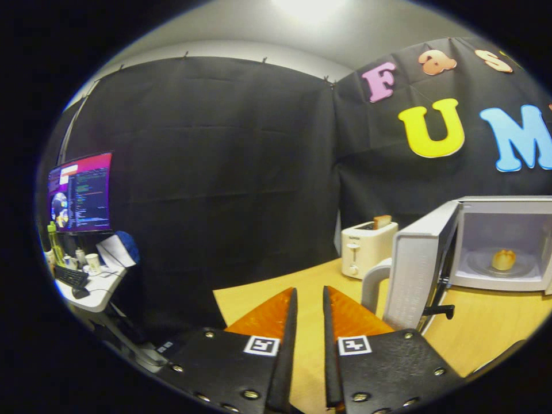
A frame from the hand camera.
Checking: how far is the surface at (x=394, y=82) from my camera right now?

64.3 centimetres

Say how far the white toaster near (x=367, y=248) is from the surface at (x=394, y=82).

100.7 centimetres

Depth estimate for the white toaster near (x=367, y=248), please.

44.9 centimetres

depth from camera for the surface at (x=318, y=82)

107.5 centimetres

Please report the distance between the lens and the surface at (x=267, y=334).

7.7 centimetres

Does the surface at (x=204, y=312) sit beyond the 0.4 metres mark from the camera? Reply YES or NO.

YES

